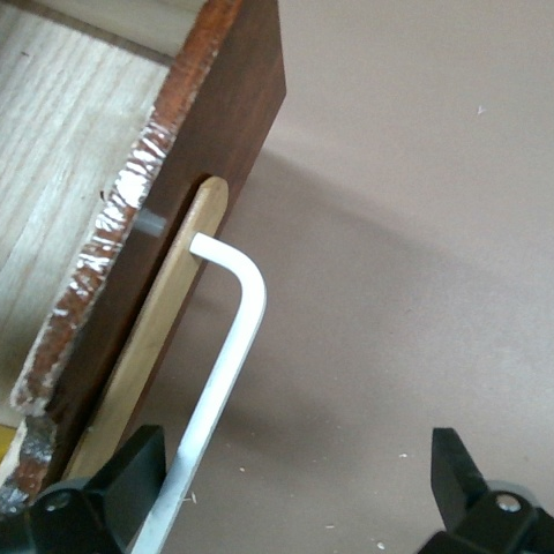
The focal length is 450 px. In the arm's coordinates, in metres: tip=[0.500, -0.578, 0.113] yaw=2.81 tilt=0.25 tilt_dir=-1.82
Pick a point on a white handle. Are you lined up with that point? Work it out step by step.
White handle: at (204, 247)
Going straight down, the gripper lands at: (317, 409)
Offset right in the image ≈ -0.029 m
Offset up in the image ≈ 0.072 m
Image right, in the arm's axes = (cos(yaw), sin(yaw)) = (cos(2.81), sin(2.81)) = (-0.946, 0.326)
Image up, in the arm's axes = (-sin(yaw), cos(yaw)) = (-0.326, -0.946)
Move = offset right × image right + offset up × image up = -0.029 × (-0.946, 0.326) + 0.072 × (-0.326, -0.946) = (0.004, -0.078) m
Goal = tip + move = (0.500, -0.578) + (0.004, -0.078) = (0.504, -0.656) m
Distance to move = √(0.004² + (-0.078)²) = 0.078 m
Lined up (within 0.02 m)? 0.078 ≥ 0.02, so no
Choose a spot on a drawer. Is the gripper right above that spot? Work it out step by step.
Drawer: at (95, 120)
Going straight down, the gripper lands at: (317, 409)
Offset right in the image ≈ -0.110 m
Offset up in the image ≈ 0.159 m
Image right, in the arm's axes = (cos(yaw), sin(yaw)) = (cos(2.81), sin(2.81)) = (-0.946, 0.326)
Image up, in the arm's axes = (-sin(yaw), cos(yaw)) = (-0.326, -0.946)
Move = offset right × image right + offset up × image up = -0.110 × (-0.946, 0.326) + 0.159 × (-0.326, -0.946) = (0.052, -0.186) m
Goal = tip + move = (0.500, -0.578) + (0.052, -0.186) = (0.552, -0.764) m
Distance to move = √(0.052² + (-0.186)²) = 0.193 m
Lined up (within 0.02 m)? 0.193 ≥ 0.02, so no
